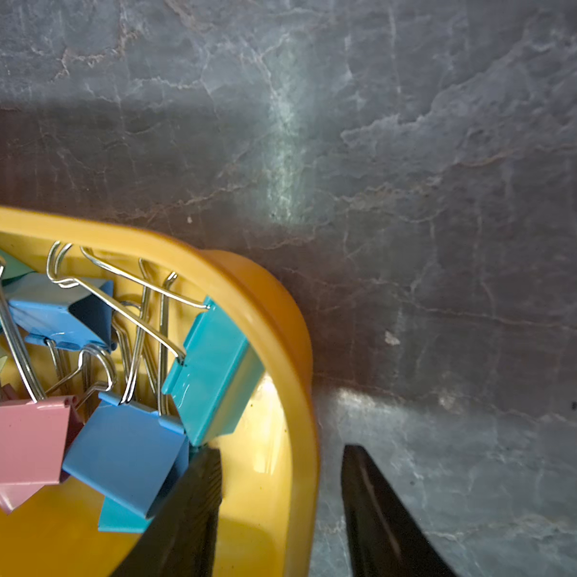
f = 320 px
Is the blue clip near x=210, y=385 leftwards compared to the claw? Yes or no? yes
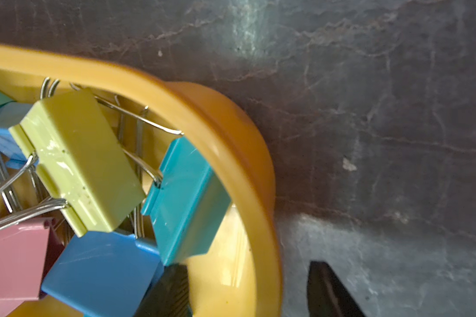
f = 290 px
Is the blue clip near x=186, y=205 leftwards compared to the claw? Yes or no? yes
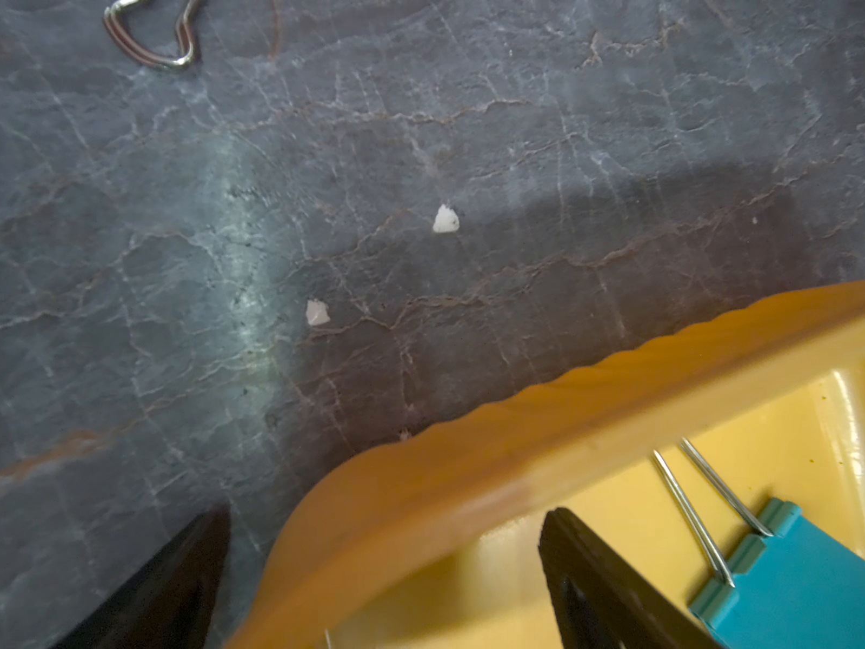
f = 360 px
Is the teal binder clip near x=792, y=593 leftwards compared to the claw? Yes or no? no
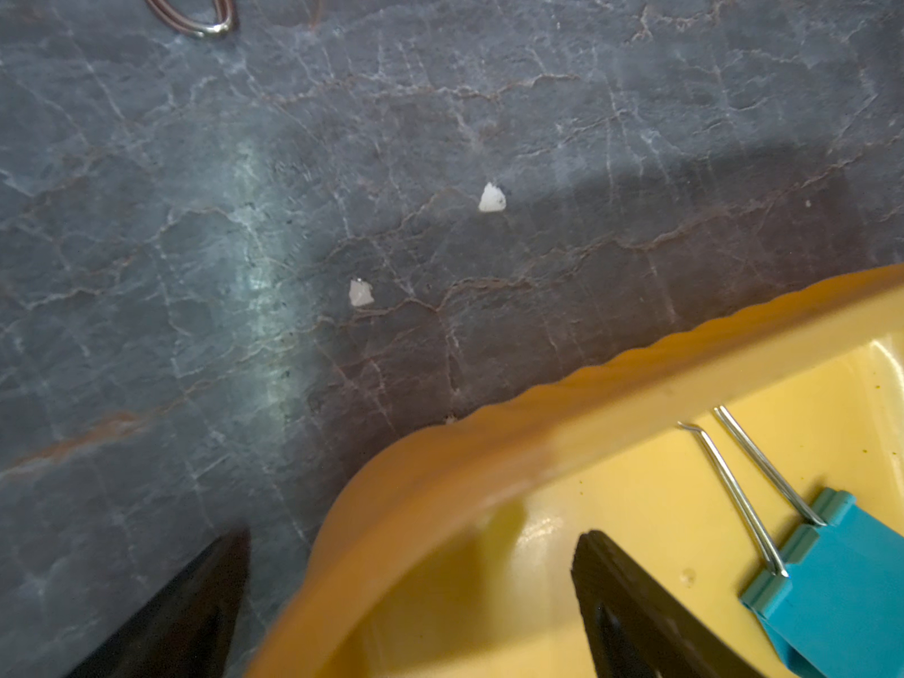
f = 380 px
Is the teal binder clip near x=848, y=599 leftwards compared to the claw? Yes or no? no
